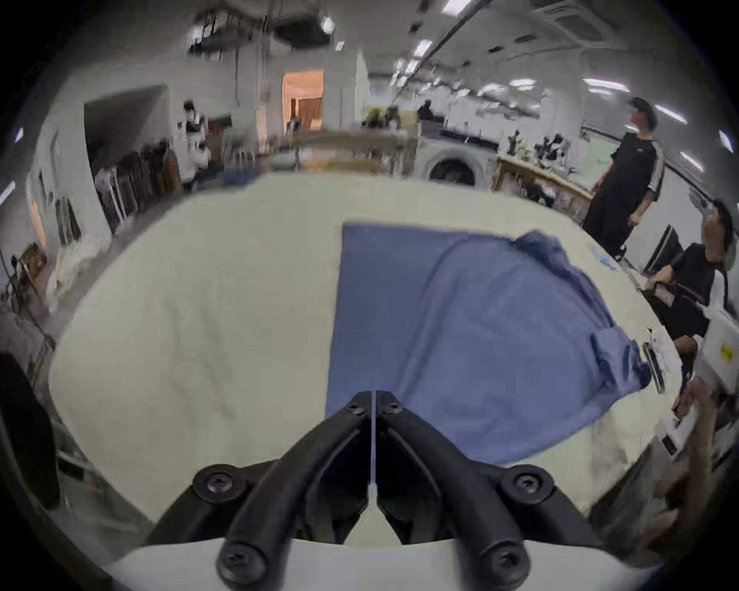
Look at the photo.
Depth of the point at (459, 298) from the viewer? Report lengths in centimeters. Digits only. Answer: 32.9
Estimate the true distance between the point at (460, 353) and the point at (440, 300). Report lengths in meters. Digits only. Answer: 0.092
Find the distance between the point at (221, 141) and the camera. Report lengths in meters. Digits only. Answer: 2.848
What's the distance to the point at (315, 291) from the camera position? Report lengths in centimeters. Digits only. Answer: 31.4
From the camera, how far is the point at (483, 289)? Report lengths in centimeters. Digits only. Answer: 34.7
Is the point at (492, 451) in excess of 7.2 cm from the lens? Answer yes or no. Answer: Yes
